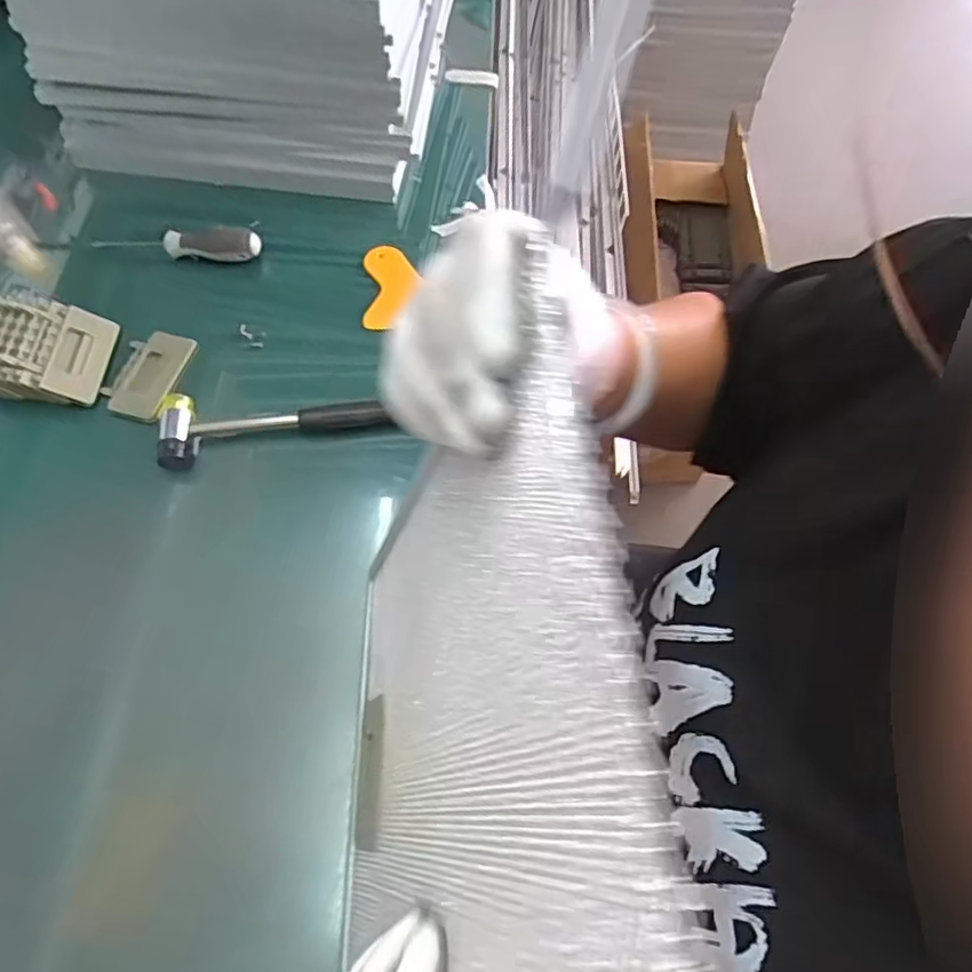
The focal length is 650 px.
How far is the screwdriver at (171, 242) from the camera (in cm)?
62.2
